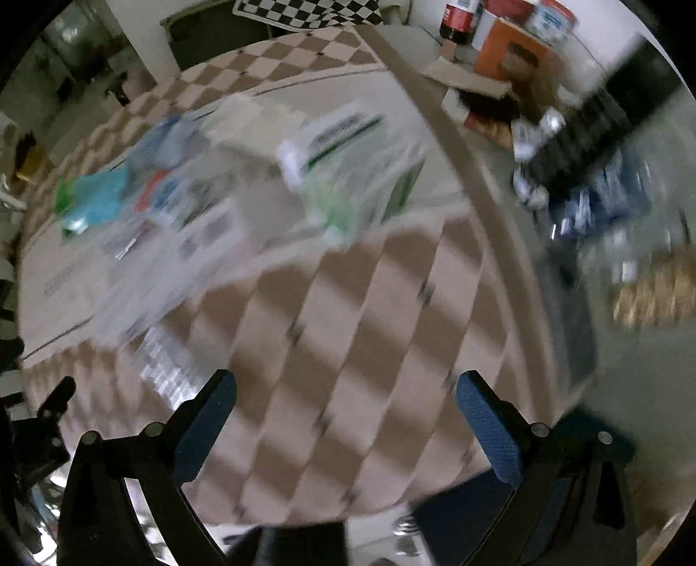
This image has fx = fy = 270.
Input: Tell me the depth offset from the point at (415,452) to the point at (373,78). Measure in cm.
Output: 5.8
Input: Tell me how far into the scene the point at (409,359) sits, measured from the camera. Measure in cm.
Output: 22.7
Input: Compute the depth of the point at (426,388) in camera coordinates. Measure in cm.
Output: 22.4
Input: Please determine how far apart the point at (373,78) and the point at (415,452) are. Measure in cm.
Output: 44.3
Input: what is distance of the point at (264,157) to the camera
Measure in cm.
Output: 25.2
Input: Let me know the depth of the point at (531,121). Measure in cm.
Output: 24.9
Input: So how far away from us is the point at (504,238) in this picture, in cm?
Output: 24.5
